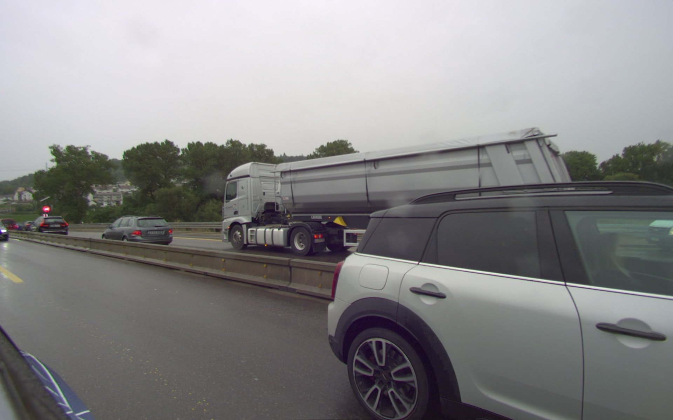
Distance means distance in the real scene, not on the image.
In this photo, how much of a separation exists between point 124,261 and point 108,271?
2359mm

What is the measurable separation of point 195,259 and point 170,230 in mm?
6153

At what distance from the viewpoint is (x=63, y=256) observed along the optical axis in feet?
44.8

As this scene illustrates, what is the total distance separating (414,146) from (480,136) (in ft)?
5.48

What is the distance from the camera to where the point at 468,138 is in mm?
8568

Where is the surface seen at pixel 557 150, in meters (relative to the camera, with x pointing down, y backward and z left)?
(-1.16, -7.09, -4.60)

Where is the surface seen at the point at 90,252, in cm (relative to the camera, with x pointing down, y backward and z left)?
(169, -1398, 962)

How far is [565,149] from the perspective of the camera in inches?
282

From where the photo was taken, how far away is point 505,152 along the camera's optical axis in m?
7.90

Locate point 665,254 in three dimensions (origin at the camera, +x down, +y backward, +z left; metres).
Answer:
(0.33, -2.58, -2.47)

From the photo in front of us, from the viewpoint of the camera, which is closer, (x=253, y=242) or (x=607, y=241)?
(x=607, y=241)

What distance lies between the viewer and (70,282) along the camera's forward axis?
25.8ft

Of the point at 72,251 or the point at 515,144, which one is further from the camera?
the point at 72,251

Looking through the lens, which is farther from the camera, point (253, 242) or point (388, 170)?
point (253, 242)

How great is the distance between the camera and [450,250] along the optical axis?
342cm

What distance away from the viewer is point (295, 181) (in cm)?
1225

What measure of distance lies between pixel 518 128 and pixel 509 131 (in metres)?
0.18

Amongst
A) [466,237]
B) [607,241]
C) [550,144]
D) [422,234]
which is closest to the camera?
[607,241]

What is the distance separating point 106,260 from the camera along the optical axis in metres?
12.1

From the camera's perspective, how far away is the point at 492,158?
317 inches

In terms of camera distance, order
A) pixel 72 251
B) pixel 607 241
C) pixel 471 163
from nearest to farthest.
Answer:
pixel 607 241
pixel 471 163
pixel 72 251

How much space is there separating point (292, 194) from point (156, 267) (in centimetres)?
501

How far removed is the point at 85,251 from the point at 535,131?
1642 centimetres
